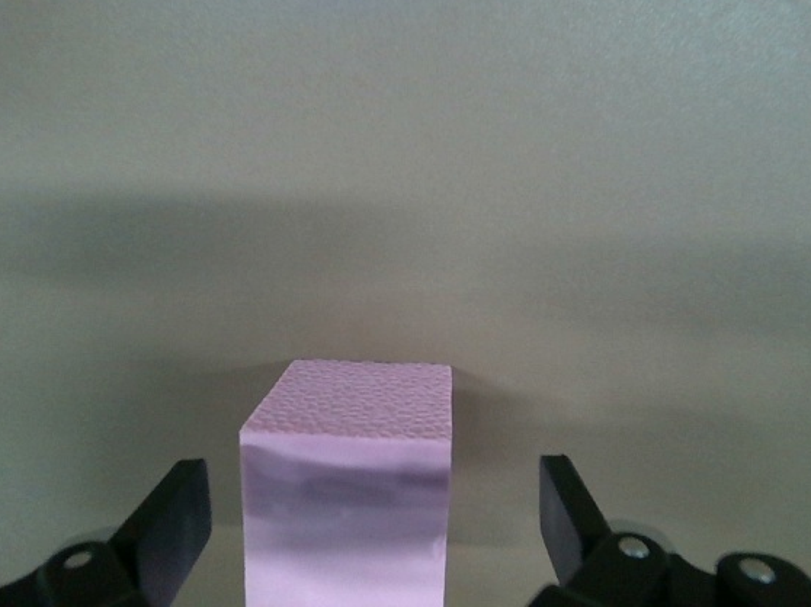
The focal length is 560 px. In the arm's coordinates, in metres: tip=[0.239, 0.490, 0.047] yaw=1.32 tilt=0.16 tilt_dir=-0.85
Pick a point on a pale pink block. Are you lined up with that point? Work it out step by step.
Pale pink block: at (346, 446)
Going straight down, the gripper lands at: (376, 465)
Error right in the image ≈ -0.006 m
Error up in the image ≈ 0.014 m
Image right, in the arm's axes = (cos(yaw), sin(yaw)) = (cos(1.32), sin(1.32)) = (0.248, 0.969)
Image up, in the arm's axes = (-sin(yaw), cos(yaw)) = (-0.969, 0.248)
Move = error right · image right + error up · image up = -0.006 · (0.248, 0.969) + 0.014 · (-0.969, 0.248) = (-0.015, -0.002) m
Target = tip + move = (0.239, 0.490) + (-0.015, -0.002) = (0.224, 0.488) m
Length of the move = √((-0.015)² + (-0.002)²) = 0.015 m
Lined up (within 0.02 m)? 0.015 < 0.02, so yes
